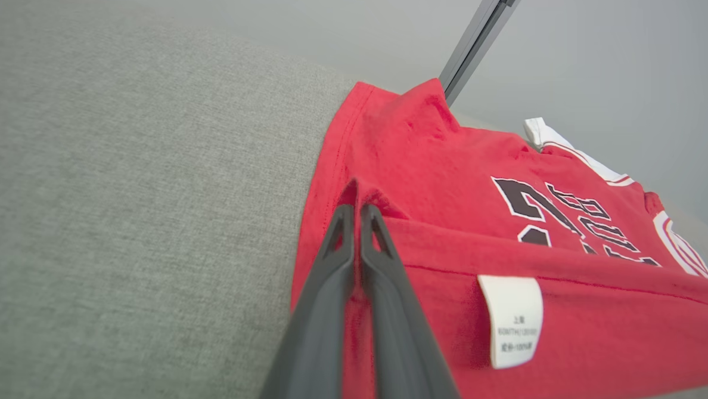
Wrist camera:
the spot at (648, 384) camera distance: 149 mm
the spot at (132, 177) camera distance: 141 mm
the spot at (551, 100) camera distance: 633 mm
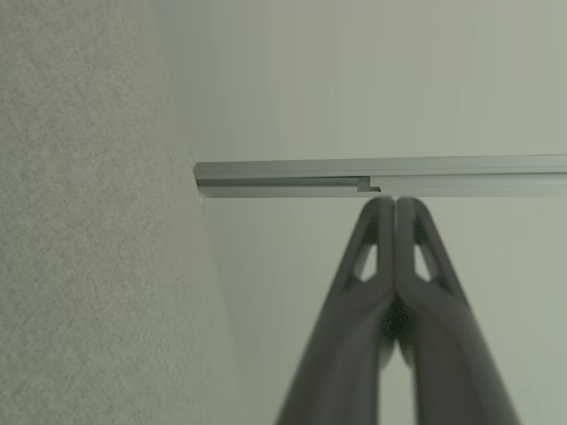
the spot at (373, 175) camera distance: 731 mm
the spot at (267, 5) camera distance: 639 mm
the spot at (264, 94) camera distance: 697 mm
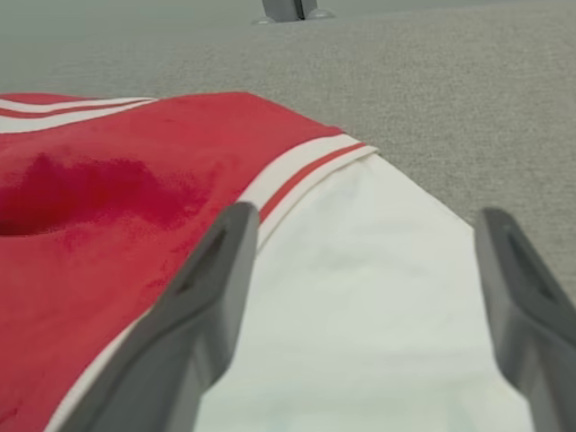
the spot at (331, 153) camera distance: 205 mm
the spot at (119, 381) camera distance: 74 mm
the spot at (10, 106) camera distance: 247 mm
